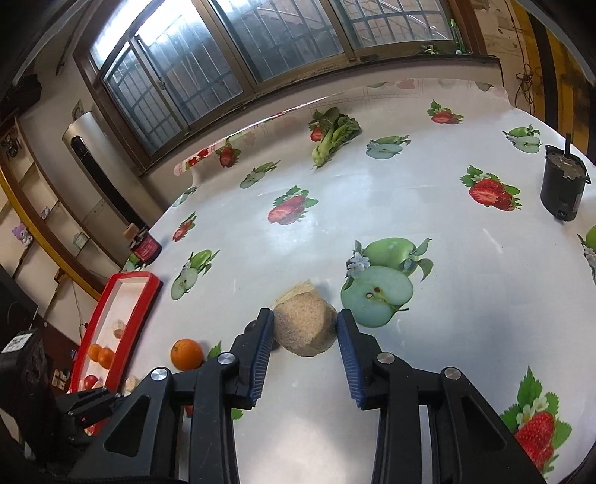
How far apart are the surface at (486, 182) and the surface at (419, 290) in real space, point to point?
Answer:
0.177 m.
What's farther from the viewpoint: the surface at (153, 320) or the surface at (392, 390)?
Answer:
The surface at (153, 320).
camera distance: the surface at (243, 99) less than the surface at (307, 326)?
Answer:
Nope.
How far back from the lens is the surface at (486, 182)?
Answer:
0.201 m.
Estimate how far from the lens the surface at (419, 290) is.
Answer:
0.165 m.
